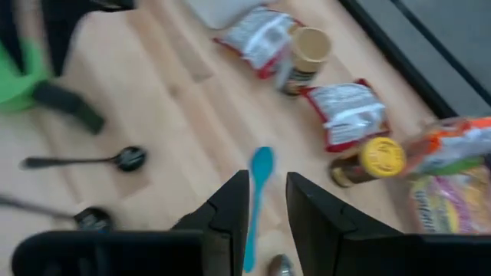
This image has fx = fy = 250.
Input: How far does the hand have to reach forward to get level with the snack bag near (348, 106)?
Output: 27.8 centimetres
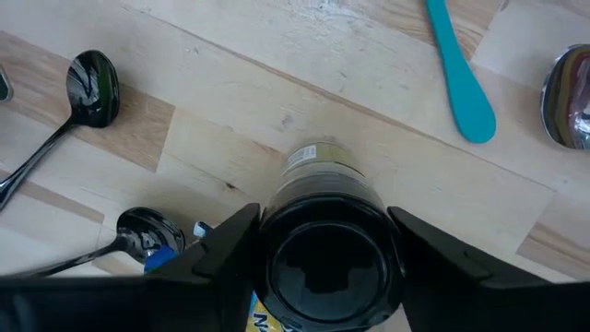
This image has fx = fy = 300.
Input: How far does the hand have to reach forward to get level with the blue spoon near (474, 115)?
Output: 6.8 centimetres
